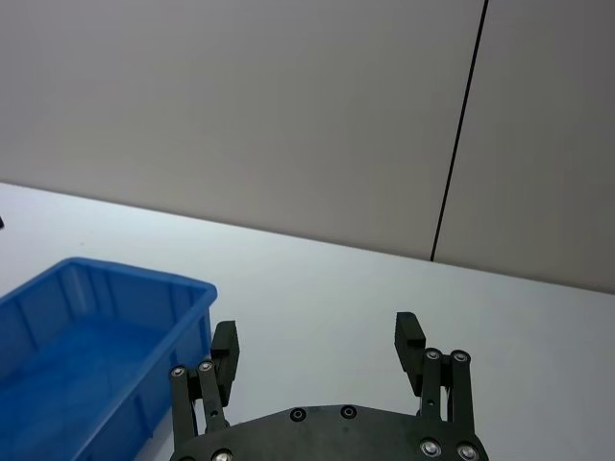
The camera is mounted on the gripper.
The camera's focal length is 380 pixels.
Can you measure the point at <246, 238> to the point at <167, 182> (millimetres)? 177 mm
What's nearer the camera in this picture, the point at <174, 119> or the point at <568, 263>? The point at <568, 263>
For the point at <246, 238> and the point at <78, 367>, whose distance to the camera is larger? The point at <246, 238>
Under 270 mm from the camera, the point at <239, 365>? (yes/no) No
